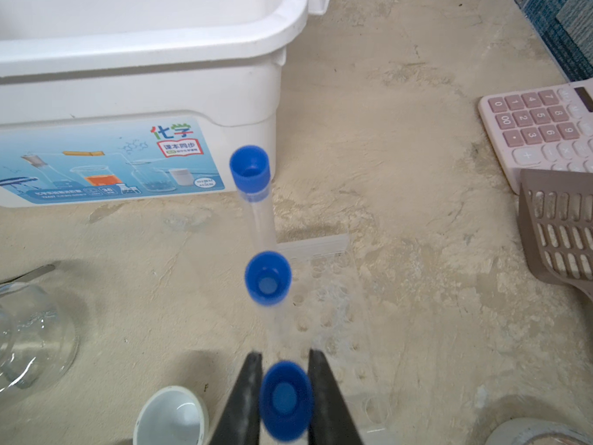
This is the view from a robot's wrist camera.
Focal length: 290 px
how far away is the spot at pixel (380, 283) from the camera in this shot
about 26.2 centimeters
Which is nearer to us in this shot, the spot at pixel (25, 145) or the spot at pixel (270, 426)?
the spot at pixel (270, 426)
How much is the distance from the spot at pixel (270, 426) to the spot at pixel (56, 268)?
about 28.3 centimeters
